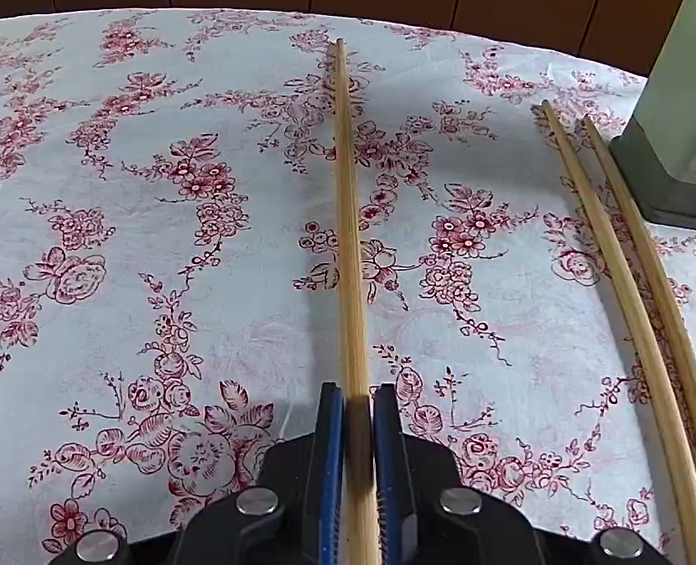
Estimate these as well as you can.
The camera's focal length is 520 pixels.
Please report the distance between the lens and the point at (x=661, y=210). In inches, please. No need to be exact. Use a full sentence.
The point at (x=661, y=210) lies at roughly 8 inches from the camera.
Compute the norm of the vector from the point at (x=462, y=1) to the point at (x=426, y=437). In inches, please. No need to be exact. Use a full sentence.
A straight line from the point at (x=462, y=1) to the point at (x=426, y=437) would be 52 inches long.
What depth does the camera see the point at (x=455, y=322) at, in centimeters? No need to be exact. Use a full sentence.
In this image, the depth of the point at (x=455, y=322) is roughly 15 centimeters.
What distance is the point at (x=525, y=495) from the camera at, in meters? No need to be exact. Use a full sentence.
The point at (x=525, y=495) sits 0.12 meters from the camera.
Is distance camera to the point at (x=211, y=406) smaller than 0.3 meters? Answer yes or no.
yes
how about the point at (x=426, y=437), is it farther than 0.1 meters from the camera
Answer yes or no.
yes
